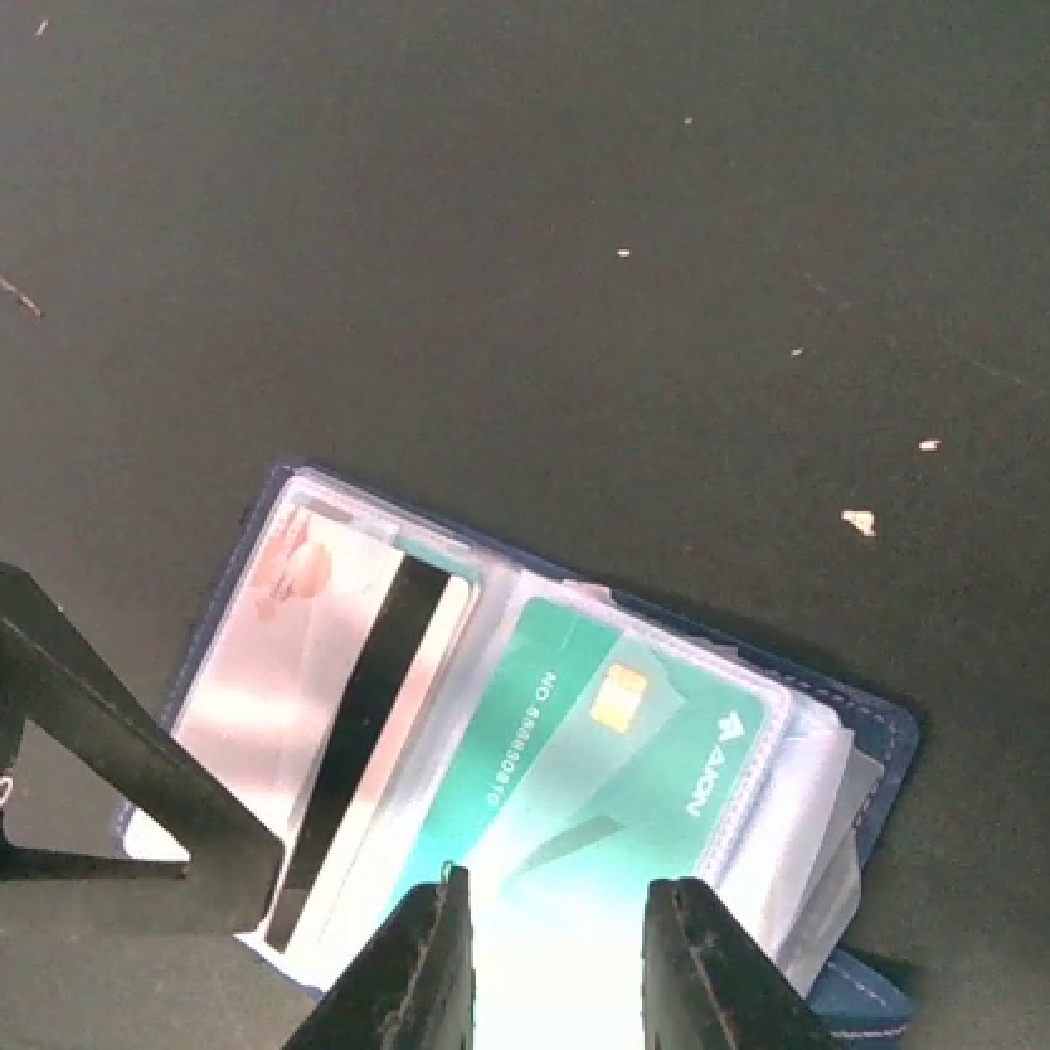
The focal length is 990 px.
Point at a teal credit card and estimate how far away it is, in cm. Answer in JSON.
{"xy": [598, 769], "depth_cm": 17.7}
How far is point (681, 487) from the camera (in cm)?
19.6
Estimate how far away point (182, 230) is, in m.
0.281
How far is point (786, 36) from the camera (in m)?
0.207
